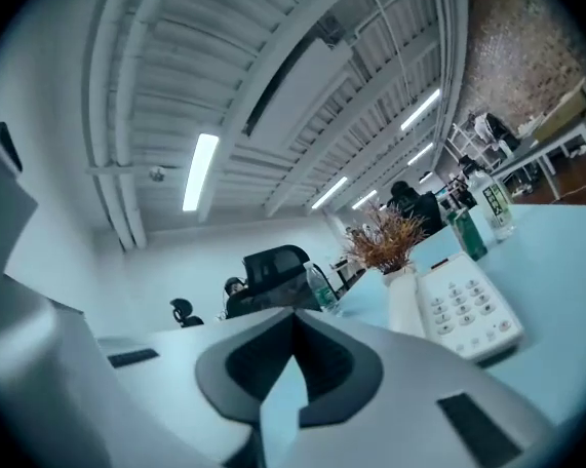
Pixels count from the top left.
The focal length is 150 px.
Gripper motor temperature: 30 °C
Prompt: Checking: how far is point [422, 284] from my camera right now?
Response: 0.8 feet

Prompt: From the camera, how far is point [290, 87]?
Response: 4.2 feet

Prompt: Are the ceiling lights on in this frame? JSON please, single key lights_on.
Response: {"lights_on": true}

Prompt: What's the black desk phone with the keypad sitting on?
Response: The phone is white, not black, and it's sitting on the table.

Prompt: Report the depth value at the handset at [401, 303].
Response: 0.8 feet

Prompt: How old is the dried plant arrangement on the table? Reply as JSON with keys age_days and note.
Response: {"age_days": null, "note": "can't tell age from a photo"}

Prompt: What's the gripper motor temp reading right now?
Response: The gripper motor temperature reads 30 °C.

